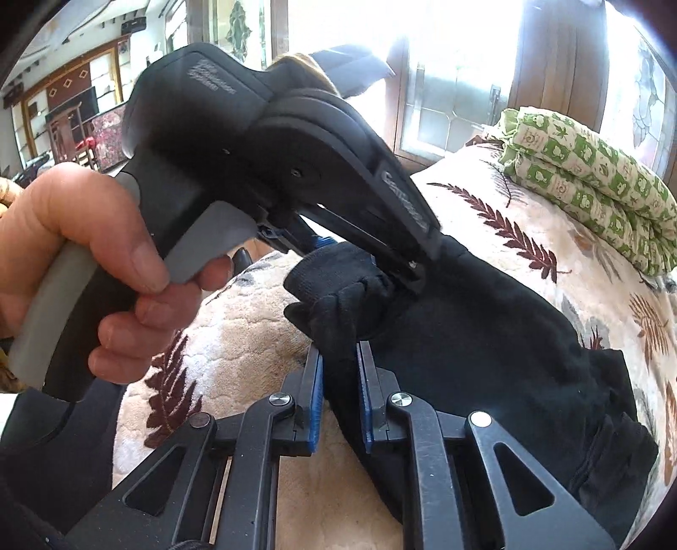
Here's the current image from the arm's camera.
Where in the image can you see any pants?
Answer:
<486, 351>
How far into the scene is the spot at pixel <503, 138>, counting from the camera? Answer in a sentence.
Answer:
Judging by eye, the spot at pixel <503, 138> is 33.9cm from the camera.
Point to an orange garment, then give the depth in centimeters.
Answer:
I don't see any orange garment in this image.
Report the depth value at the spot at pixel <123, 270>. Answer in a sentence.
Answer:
The estimated depth of the spot at pixel <123, 270> from the camera is 6.0cm.
